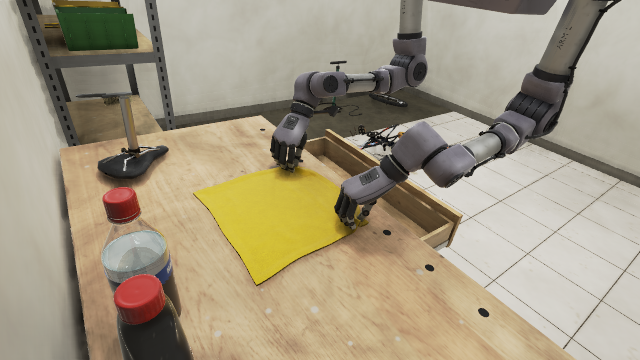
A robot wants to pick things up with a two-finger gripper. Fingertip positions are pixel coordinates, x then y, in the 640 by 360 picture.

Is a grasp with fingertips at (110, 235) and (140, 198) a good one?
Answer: Yes

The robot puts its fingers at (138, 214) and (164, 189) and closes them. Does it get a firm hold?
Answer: No

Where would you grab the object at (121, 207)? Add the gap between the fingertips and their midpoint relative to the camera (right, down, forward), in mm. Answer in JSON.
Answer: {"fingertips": [[96, 223], [150, 209]], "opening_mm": 57, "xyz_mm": [-232, 43, 390]}

